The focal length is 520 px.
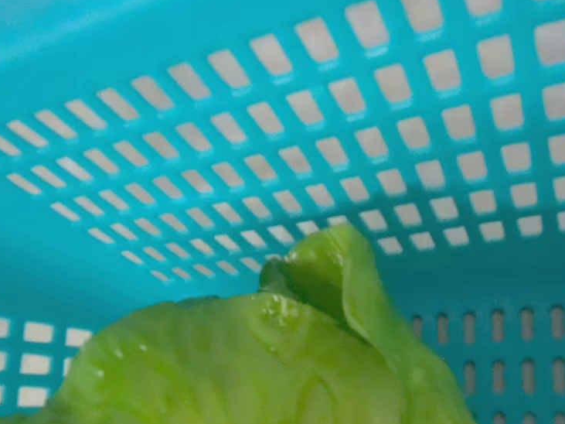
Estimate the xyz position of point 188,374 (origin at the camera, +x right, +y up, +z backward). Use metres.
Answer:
(-0.018, -0.030, -0.103)

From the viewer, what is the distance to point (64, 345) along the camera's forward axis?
208mm

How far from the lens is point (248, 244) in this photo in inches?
7.33

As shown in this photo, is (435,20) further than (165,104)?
No

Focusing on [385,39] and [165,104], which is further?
[165,104]

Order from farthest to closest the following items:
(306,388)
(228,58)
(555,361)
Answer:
(555,361), (228,58), (306,388)

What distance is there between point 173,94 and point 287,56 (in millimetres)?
29

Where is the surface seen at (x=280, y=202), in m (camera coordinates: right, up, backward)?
(0.000, 0.001, -0.164)

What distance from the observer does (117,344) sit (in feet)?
0.36

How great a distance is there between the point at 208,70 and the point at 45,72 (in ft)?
0.12

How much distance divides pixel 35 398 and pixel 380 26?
6.65 inches

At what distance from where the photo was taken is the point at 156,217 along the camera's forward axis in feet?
0.59

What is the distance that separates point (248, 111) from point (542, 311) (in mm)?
118

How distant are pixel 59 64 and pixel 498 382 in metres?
0.16

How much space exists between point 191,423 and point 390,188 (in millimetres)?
84

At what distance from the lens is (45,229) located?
0.618 ft

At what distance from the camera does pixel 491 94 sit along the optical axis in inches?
4.57

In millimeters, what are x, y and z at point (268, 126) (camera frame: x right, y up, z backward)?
(-2, 18, -141)

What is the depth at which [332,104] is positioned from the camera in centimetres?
12.9

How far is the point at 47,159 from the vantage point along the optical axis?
16.1 cm

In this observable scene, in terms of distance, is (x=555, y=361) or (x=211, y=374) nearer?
(x=211, y=374)

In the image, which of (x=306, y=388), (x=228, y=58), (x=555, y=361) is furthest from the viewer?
(x=555, y=361)

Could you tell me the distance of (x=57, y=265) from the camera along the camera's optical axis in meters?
0.20
